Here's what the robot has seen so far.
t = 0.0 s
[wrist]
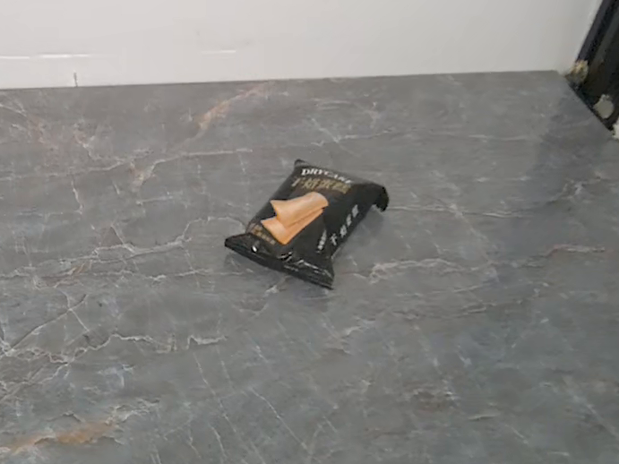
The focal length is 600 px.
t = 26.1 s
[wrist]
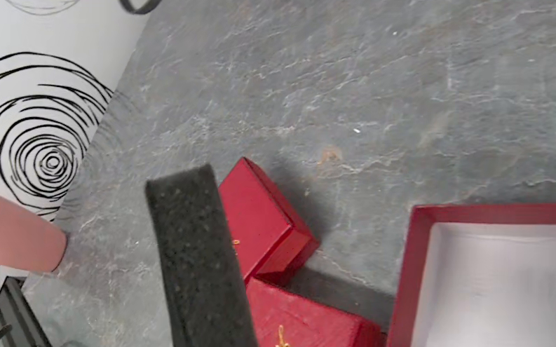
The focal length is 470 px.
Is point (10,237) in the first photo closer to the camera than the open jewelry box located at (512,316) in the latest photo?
No.
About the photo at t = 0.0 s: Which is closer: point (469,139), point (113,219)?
Point (113,219).
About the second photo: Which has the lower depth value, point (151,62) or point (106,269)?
Point (106,269).
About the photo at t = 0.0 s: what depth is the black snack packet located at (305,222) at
About 294 mm.
